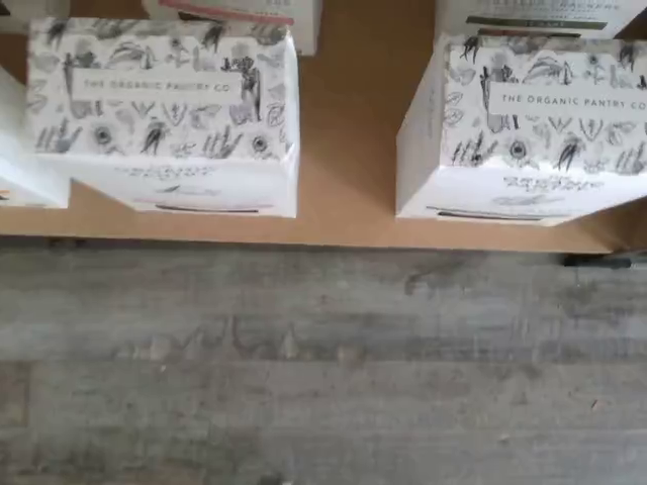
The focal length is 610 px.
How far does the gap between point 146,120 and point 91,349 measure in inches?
11.70

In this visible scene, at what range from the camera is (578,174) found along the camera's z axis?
285mm

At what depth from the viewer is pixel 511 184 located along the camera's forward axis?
311mm

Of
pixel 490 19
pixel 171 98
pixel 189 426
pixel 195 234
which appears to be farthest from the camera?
pixel 189 426

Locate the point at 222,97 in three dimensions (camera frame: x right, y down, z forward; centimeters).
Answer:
(-5.0, -7.1, 27.9)

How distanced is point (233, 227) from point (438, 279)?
0.616 ft

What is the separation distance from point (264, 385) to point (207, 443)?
0.213ft

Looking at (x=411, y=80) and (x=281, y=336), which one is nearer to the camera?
(x=411, y=80)

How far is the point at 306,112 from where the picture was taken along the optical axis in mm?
467

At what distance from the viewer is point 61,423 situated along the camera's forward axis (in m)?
0.506

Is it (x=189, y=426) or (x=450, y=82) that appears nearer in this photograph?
(x=450, y=82)

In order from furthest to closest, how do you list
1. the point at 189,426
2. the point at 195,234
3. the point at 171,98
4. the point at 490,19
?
the point at 189,426 → the point at 195,234 → the point at 490,19 → the point at 171,98

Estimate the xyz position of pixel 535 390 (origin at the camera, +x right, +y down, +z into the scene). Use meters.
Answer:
(0.173, 0.117, 0.523)

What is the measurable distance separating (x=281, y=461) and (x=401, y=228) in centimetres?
21.8

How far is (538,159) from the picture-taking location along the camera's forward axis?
0.923ft

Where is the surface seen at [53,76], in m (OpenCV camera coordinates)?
(-0.128, -0.081, 0.281)

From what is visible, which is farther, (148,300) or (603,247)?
(148,300)

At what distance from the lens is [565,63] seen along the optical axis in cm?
28.1

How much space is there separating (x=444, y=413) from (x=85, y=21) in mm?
397

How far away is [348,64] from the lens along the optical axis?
0.471 m

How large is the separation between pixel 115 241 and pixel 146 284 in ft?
0.147

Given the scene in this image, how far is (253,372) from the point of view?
51.6cm

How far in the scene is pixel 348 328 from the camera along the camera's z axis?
1.718 feet
